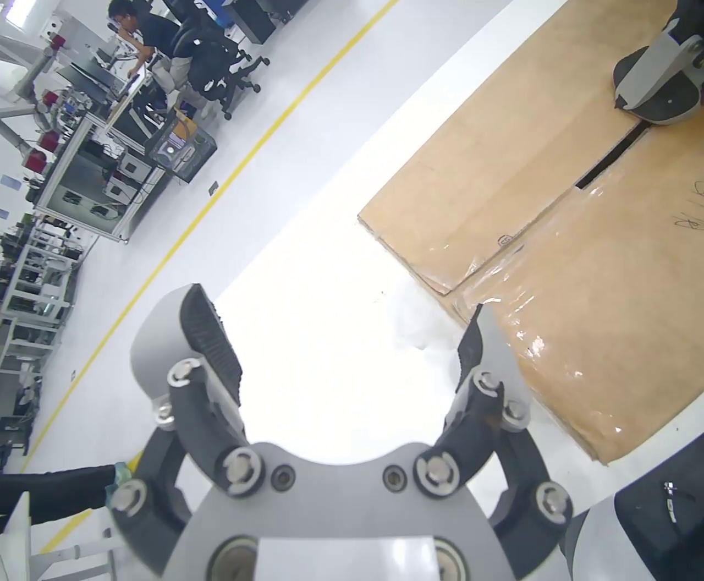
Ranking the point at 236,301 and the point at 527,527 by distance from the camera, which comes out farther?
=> the point at 236,301
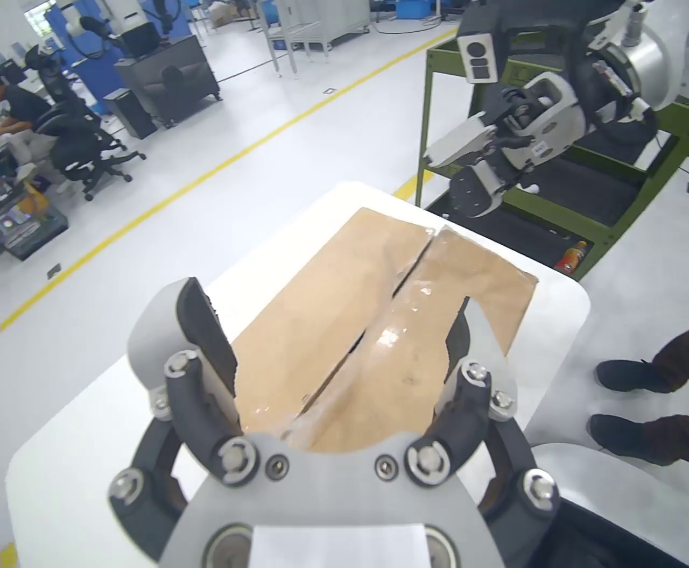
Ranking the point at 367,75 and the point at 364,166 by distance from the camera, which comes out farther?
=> the point at 367,75
